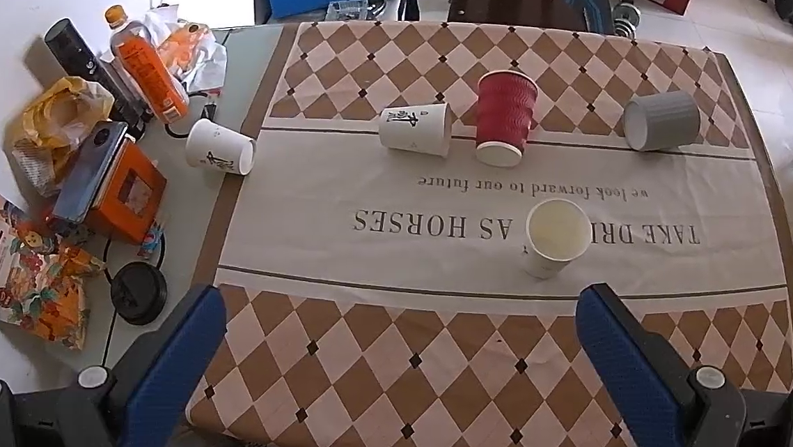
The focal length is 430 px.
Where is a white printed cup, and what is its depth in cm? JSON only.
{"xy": [416, 128], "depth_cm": 55.8}
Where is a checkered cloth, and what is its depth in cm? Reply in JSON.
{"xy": [465, 358], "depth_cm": 44.8}
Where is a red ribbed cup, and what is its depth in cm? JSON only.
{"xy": [505, 119], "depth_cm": 54.4}
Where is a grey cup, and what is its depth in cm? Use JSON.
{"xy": [663, 121], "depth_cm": 52.1}
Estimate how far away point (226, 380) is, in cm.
44.3
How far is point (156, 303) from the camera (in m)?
0.486
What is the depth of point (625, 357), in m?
0.082
